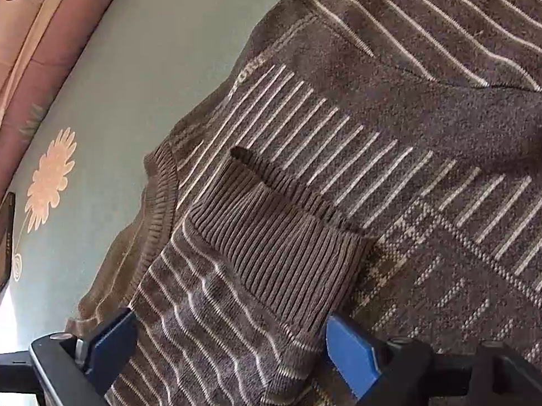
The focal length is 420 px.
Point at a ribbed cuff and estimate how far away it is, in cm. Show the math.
Location: (285, 242)
Opposite edges: (242, 283), (313, 193)
Span in the image = √((313 - 242)² + (283 - 193)²) = 115 px
True span ≈ 5.6 cm
Depth = focal length × true span / span in the image = 420 × 5.6 / 115 = 20.5 cm
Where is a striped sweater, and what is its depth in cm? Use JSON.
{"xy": [446, 146], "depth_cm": 15.5}
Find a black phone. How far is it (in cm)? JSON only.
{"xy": [6, 212], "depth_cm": 61.5}
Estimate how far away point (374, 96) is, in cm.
18.7
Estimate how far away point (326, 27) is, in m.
0.213
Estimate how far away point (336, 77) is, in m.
0.204
